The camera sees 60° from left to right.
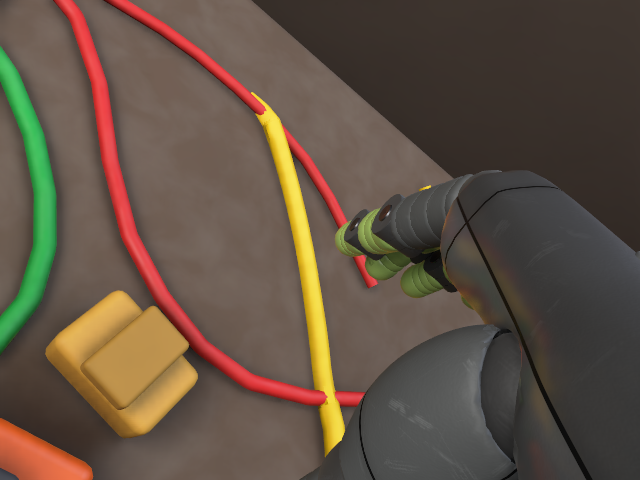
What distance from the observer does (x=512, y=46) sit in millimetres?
1406

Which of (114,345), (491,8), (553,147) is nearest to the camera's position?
(114,345)

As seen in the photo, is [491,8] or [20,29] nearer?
[20,29]

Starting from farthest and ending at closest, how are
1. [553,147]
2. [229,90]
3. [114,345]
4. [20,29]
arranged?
[553,147] > [229,90] > [20,29] > [114,345]

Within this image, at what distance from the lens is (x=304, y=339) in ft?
1.717

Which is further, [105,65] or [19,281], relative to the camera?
[105,65]

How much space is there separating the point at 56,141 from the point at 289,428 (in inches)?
12.26

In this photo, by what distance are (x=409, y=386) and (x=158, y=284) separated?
37.9cm

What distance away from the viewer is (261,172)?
564 mm

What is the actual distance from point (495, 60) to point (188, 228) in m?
1.205

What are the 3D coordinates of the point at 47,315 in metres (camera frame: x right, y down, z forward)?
(-0.200, 0.055, 0.408)

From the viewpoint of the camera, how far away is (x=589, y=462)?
0.071 m

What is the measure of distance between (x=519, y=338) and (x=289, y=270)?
17.81 inches

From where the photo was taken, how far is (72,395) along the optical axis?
39.9 centimetres

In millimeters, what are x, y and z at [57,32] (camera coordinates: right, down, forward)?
(-232, -184, 492)

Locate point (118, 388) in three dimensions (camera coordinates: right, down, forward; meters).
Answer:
(-0.128, 0.094, 0.353)

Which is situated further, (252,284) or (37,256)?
(252,284)

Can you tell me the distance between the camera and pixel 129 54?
525 mm

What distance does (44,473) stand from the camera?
0.331 m

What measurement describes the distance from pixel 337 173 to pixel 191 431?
31.7cm

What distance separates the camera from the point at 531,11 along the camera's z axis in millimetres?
1325

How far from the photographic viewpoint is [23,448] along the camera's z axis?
329 mm

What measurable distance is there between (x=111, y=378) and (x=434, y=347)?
0.301 metres
